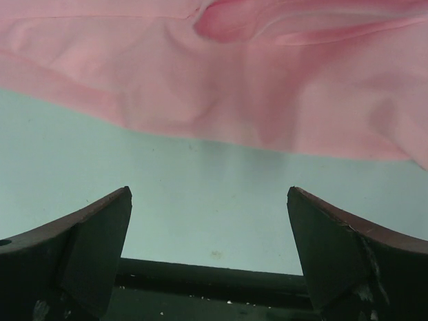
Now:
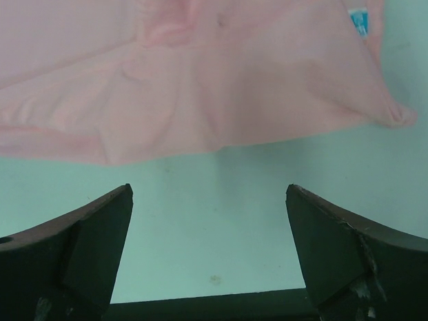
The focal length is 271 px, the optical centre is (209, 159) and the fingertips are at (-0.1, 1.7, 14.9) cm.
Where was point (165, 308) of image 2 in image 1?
[160, 268]
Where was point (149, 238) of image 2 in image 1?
[157, 207]
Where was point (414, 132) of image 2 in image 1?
out of view
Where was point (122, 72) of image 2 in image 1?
[165, 29]
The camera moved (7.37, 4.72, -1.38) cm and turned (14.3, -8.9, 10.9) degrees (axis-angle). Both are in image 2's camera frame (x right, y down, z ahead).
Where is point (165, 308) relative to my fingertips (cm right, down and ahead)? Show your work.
Same point in image 1: (160, 268)
Lens distortion: small
Without the rotation = (160, 268) rotated by (-14.3, 8.9, -10.9) degrees = (230, 360)
Disparity in x = 230 - 165 = 65 px
Pixels from centre = 230 - 209 = 21 px
Depth = (focal length · move right - pixels from centre · move ahead) / disparity = (271 · 7.37 - 21 · (-1.38)) / 65 = (1997.27 - (-28.98)) / 65 = 2026.25 / 65 = 31.2 cm
Right of the camera ≈ -5.1 cm
Down from the camera ≈ 17.5 cm
Offset = (right, down, depth) - fingertips = (-5.1, 17.5, 31.2) - (-0.1, 1.7, 14.9) = (-5.0, 15.8, 16.3) cm
Is that point where the fingertips would close? no
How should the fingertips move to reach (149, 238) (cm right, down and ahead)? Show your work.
Same point in image 1: (157, 207)
Lens distortion: small
Without the rotation = (157, 207) rotated by (-14.3, 8.9, -10.9) degrees = (215, 286)
Disparity in x = 215 - 149 = 66 px
Pixels from centre = 215 - 209 = 6 px
Depth = (focal length · move right - pixels from centre · move ahead) / disparity = (271 · 7.37 - 6 · (-1.38)) / 66 = (1997.27 - (-8.28)) / 66 = 2005.55 / 66 = 30.4 cm
Right of the camera = (x - centre x) · depth / focal length = (149 - 209) · 30.4 / 271 = -6.7 cm
Down from the camera = (y - centre y) · depth / focal length = (238 - 159) · 30.4 / 271 = 8.9 cm
Offset = (right, down, depth) - fingertips = (-6.7, 8.9, 30.4) - (-0.1, 1.7, 14.9) = (-6.6, 7.2, 15.5) cm
Is that point where the fingertips would close? no
